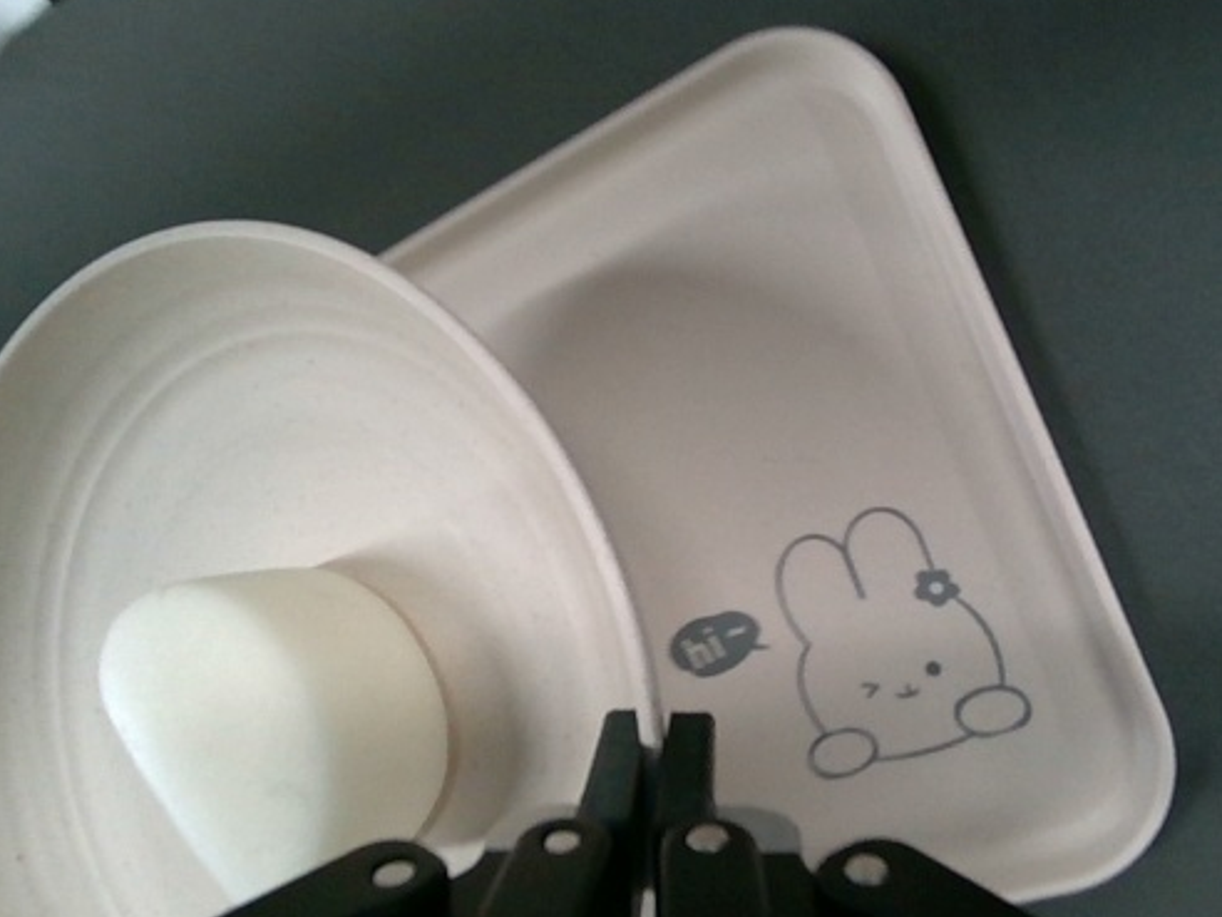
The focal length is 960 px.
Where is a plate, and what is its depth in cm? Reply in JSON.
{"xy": [202, 391], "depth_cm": 18.6}
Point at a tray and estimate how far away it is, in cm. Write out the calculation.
Pixel: (897, 344)
Edges: (608, 117), (1074, 889)
Size in pixels = sqrt((1074 - 608)^2 + (889 - 117)^2) = 902 px
True size ≈ 23.1 cm
Depth = focal length * true size / size in pixels = 960 * 23.1 / 902 = 24.6 cm
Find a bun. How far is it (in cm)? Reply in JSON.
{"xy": [274, 724], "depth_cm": 15.0}
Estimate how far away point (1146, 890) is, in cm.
22.7
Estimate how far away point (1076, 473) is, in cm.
22.9
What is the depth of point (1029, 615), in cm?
23.0
